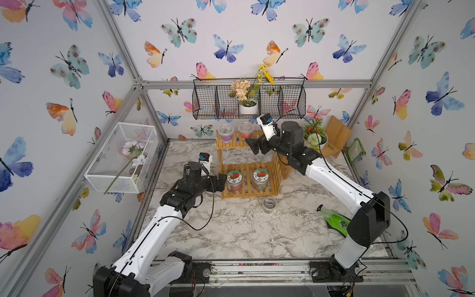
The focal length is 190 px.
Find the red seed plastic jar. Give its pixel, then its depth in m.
(245, 129), 0.802 m
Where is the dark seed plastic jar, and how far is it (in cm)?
(269, 203), 88.8 cm
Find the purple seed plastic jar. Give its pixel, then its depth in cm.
(226, 131), 79.9 cm
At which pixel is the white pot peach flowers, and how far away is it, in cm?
(247, 94), 87.8 cm
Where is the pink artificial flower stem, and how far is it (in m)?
(133, 149), 0.758 m
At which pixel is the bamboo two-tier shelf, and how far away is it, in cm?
(259, 179), 91.9 cm
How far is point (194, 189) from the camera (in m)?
0.614
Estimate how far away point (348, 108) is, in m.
1.089
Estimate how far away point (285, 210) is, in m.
0.931
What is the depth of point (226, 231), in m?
0.862
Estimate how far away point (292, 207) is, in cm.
93.8
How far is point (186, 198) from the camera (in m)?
0.549
